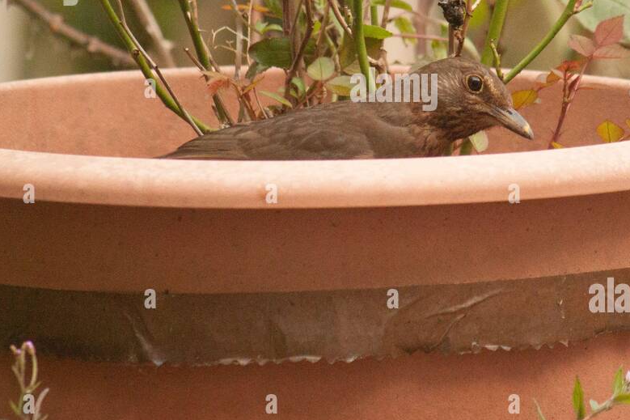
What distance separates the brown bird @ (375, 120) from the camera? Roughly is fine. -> 918 mm
